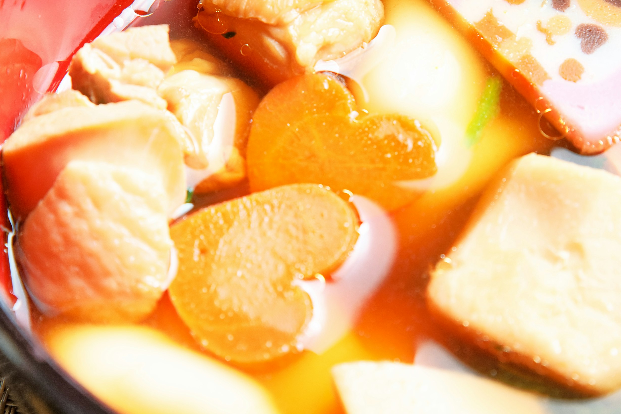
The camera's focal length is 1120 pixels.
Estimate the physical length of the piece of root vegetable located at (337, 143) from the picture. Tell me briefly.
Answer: It comes to about 27 mm.
